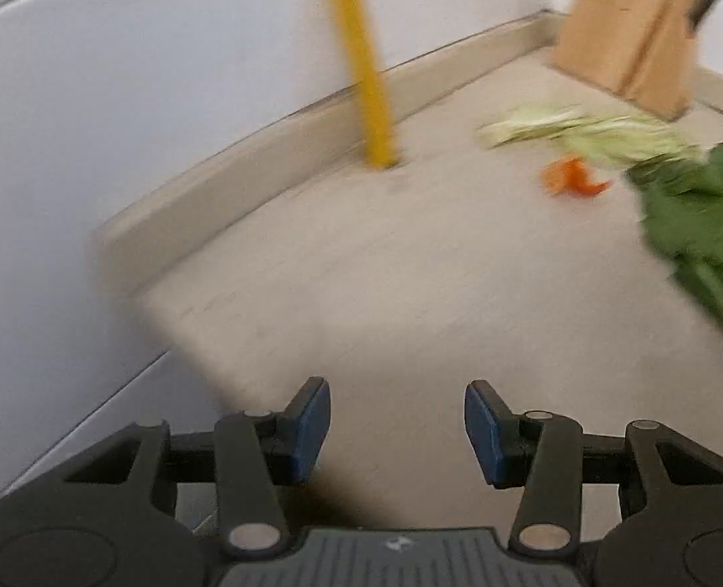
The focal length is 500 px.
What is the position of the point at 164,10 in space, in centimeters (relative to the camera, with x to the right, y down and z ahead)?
(-10.0, -13.8, 20.2)

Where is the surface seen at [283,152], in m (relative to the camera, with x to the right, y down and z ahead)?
(-0.049, -0.088, 0.299)

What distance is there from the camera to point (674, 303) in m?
0.240

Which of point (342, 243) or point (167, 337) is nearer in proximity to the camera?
point (167, 337)

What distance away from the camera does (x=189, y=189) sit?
25.8 centimetres

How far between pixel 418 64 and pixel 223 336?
0.272 m

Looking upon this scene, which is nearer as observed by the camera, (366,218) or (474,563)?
(474,563)

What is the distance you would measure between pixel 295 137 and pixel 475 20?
25.1 cm

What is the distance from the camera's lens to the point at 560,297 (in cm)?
24.7

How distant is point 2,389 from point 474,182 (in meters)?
0.325

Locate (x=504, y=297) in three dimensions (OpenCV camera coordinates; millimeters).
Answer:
(74, 3, 248)

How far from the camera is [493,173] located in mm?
327

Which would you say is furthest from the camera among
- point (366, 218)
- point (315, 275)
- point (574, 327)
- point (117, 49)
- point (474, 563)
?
point (366, 218)

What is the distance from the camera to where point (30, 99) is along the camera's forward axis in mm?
174

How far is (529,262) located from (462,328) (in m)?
0.064

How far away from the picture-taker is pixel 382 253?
27.2 cm

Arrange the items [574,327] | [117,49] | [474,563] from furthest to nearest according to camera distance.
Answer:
[574,327] → [117,49] → [474,563]

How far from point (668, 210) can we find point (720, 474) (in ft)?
0.897

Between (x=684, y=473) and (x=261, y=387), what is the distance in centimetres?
17.8

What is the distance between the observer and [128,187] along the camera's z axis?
242mm

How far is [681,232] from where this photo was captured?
0.859ft

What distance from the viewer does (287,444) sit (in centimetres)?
10.0

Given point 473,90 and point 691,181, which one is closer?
point 691,181
